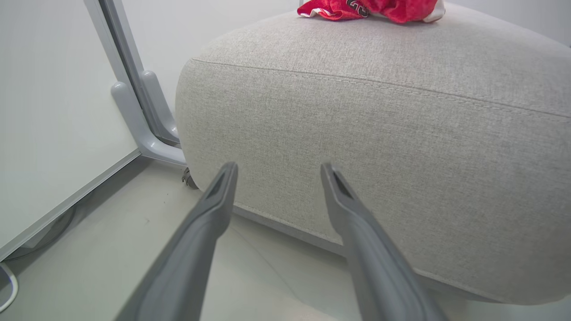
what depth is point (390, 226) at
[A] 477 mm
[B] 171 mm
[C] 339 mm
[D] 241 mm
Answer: D
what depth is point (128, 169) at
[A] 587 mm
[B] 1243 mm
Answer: A
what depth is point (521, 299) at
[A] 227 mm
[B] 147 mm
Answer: A
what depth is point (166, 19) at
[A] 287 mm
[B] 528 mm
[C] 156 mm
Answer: B
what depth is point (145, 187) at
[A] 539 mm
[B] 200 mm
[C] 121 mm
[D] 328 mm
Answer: A
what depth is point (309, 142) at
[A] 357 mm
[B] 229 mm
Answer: B
